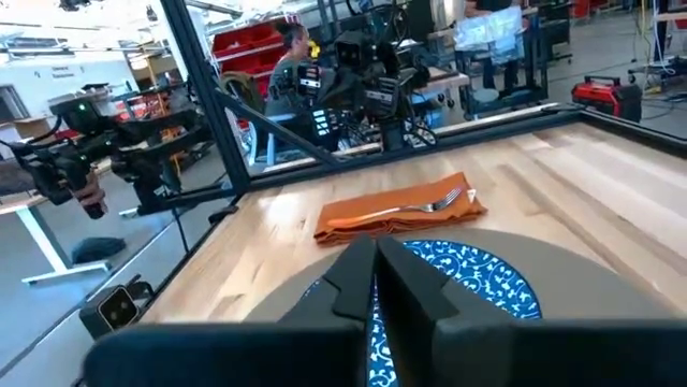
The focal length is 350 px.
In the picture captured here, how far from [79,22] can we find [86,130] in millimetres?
4501

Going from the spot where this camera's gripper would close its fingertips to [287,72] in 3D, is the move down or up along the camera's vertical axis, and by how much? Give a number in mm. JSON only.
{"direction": "up", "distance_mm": 237}

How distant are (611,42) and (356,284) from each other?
5443 millimetres

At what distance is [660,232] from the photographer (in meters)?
0.344

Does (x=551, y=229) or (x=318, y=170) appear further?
(x=318, y=170)

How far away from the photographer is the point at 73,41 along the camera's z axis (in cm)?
399.5

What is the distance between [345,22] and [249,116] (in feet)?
0.889

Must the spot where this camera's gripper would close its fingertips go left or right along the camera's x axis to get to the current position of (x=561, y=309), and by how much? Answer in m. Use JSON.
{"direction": "right", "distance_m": 0.171}

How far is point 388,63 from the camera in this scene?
66.5 cm

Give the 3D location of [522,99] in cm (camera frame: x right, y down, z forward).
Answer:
(195.1, -101.3, 379.6)

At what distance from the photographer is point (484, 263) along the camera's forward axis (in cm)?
33.8

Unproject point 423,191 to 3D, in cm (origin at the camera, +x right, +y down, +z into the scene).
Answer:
(12.2, -0.1, 53.4)

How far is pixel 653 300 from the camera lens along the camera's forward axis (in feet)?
0.899

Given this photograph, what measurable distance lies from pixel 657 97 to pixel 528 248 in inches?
168.88

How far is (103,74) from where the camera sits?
13.469 ft

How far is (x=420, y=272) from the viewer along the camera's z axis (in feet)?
0.254

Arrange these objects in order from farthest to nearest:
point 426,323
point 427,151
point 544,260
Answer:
point 427,151 → point 544,260 → point 426,323

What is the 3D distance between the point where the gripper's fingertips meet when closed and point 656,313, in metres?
0.284

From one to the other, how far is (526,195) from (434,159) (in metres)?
0.248

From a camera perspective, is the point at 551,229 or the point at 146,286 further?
the point at 146,286

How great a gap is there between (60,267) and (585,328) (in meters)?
3.704

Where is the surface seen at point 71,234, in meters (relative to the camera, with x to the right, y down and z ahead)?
(-2.461, 0.384, 3.137)

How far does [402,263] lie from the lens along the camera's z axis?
3.26 inches

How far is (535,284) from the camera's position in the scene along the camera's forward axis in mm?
320

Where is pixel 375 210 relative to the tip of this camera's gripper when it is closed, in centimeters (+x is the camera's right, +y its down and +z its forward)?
(3.7, 0.8, 41.6)

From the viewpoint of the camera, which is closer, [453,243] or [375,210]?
[453,243]

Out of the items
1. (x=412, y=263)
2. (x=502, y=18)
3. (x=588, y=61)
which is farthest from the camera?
(x=588, y=61)
